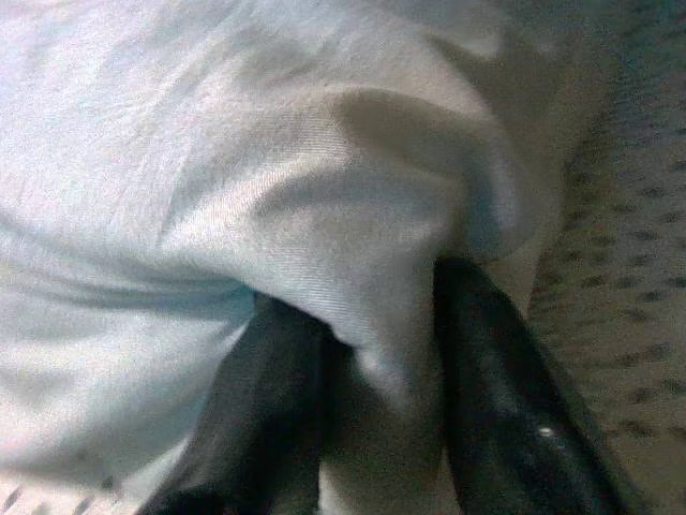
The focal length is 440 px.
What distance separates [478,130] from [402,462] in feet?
0.202

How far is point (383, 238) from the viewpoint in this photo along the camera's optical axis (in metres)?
0.068

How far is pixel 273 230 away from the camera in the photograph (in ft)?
0.212

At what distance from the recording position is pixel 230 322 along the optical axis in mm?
88

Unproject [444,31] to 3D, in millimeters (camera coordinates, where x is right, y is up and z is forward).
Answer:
(23, 50, 98)

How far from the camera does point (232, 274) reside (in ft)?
0.225

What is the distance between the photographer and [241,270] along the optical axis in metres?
0.067

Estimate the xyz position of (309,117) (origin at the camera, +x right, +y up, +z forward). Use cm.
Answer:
(-0.5, 2.1, 6.8)

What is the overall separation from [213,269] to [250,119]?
0.082 feet

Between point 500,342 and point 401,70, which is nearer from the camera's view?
point 500,342

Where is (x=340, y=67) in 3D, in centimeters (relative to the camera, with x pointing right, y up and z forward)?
(-0.1, 3.7, 8.6)

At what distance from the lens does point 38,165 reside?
0.088m

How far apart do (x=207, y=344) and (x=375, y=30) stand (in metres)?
0.074

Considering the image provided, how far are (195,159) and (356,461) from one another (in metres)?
0.057

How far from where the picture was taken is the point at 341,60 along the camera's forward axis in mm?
87

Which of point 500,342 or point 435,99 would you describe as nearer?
point 500,342

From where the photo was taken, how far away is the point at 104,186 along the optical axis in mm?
79

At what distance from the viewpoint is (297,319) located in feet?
0.216

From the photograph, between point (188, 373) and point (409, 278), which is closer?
point (409, 278)

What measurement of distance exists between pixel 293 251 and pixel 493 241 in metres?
0.052
